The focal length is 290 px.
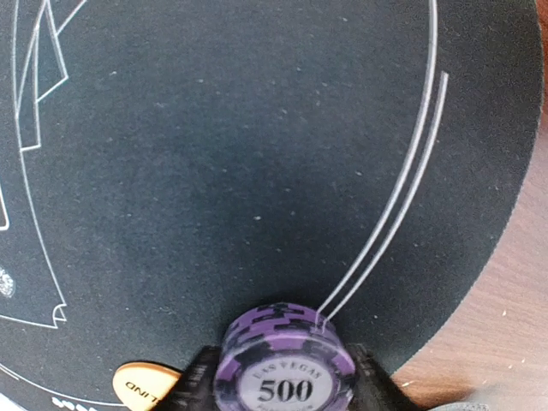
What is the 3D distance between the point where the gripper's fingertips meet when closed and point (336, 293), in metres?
0.031

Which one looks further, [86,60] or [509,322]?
[509,322]

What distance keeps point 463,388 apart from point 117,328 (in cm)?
17.7

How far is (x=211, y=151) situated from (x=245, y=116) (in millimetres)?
14

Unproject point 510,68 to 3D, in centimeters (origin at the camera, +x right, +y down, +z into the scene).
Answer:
(8.2, -4.7, 7.2)

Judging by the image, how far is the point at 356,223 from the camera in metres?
0.086

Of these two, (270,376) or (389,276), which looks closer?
(270,376)

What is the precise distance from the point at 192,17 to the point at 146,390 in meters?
0.146

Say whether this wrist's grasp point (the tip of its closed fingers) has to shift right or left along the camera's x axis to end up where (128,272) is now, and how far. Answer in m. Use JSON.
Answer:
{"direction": "left", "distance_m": 0.054}

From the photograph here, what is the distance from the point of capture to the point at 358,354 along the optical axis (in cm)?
8.0

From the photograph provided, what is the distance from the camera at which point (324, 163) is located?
0.081 metres

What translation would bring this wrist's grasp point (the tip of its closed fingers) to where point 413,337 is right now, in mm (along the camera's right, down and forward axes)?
(53, -1, 7)

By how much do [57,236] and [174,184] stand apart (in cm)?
5.5

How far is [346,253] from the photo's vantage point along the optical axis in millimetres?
88

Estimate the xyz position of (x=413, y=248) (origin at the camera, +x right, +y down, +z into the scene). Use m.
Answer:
(0.045, 0.015, 0.089)

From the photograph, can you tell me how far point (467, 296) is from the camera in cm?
9.8

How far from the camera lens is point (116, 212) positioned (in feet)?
0.276

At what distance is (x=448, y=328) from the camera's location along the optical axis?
4.00 inches

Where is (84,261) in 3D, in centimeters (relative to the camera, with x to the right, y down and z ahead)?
(-7.1, 2.1, 8.9)

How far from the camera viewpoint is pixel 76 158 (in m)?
0.079

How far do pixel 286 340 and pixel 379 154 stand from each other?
5.7 cm

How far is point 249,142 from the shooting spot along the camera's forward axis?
0.079 m

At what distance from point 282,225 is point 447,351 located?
0.329ft

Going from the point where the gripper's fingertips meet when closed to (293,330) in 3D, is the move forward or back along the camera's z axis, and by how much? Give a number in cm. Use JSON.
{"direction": "back", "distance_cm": 2.1}

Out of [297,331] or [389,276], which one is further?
[389,276]
